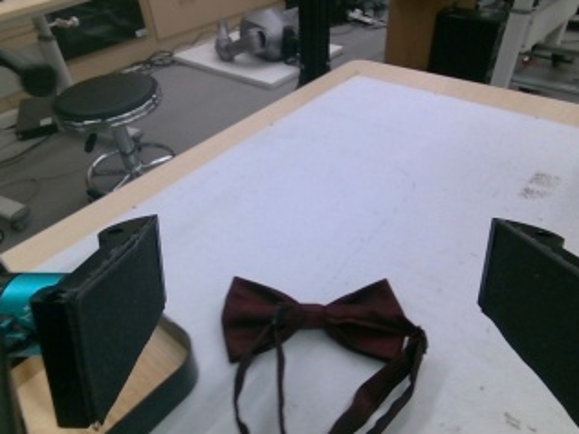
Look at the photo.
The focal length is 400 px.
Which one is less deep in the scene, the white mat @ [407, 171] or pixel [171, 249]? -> Pixel [171, 249]
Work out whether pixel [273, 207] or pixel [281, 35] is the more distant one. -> Pixel [281, 35]
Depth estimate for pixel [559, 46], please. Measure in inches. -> 84.8 inches
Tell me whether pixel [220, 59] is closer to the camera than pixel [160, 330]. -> No
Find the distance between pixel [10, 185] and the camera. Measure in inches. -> 63.1 inches
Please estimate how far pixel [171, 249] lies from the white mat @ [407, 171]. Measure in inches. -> 9.6 inches
